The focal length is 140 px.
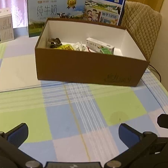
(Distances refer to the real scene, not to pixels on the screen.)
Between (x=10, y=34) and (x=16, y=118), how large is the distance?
0.42 meters

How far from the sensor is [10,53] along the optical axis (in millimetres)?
502

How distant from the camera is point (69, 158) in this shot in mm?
276

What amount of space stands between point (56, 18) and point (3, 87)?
338mm

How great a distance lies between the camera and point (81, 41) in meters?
0.60

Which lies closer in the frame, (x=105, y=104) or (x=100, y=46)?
(x=105, y=104)

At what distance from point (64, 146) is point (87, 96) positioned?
0.17 metres

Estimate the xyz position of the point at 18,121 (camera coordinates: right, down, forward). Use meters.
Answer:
(-0.166, 0.096, 0.317)

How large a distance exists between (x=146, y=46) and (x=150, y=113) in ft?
2.56

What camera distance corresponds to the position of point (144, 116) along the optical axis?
392 millimetres

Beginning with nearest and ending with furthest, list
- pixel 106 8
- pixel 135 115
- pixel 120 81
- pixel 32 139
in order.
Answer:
pixel 32 139
pixel 135 115
pixel 120 81
pixel 106 8

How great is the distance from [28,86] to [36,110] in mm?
96

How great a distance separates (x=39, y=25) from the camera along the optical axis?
1.911ft

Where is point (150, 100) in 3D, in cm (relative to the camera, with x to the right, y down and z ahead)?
(23.4, 5.6, 44.4)

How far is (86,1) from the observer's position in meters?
0.64

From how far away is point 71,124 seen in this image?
0.34 m

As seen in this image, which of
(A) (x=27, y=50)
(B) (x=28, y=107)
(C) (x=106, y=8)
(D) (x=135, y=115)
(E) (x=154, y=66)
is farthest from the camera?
(E) (x=154, y=66)

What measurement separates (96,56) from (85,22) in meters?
0.25

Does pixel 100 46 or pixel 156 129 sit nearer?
pixel 156 129

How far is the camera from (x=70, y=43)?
603mm

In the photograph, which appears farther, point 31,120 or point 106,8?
point 106,8

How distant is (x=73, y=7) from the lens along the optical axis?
59.1cm

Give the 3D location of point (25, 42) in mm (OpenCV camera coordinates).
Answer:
(-261, -190, 568)
